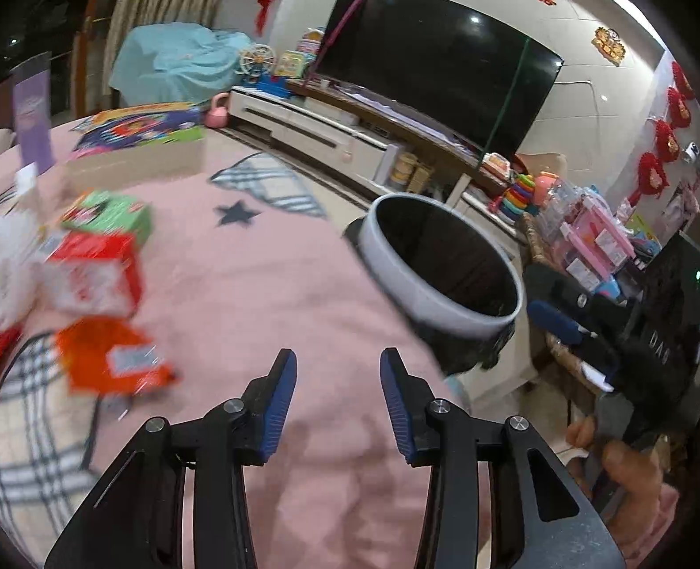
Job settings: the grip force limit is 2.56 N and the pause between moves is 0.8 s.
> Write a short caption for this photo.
Gripper over a cluttered table in a living room
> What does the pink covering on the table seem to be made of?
It seems to be made of fabric.
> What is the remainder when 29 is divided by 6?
The remainder is 5
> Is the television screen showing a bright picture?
No, the television screen is dark.
> What distance separates the pink star-patterned cover at (260, 283) from the camera? (in m) A rough figure will do.
0.2 metres
> Between the point at (169, 404) and the point at (227, 102), which is at greater depth?
The point at (227, 102)
> What distance is the point at (489, 149) from the camera at? (in m) A rough figure will do.
1.1 metres
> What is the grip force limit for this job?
The grip force limit is 2.56 N.
